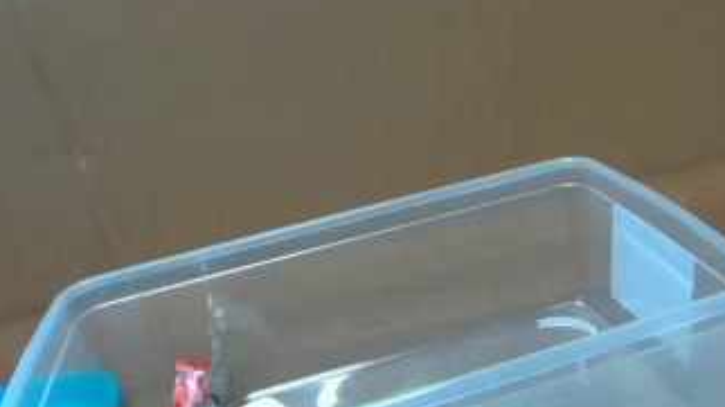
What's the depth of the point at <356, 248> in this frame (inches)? 17.1
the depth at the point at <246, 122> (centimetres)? 59.2
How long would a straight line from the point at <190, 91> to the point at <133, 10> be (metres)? 0.069
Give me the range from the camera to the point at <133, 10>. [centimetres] 55.4
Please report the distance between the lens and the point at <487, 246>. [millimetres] 444
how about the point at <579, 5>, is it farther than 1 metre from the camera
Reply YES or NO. NO
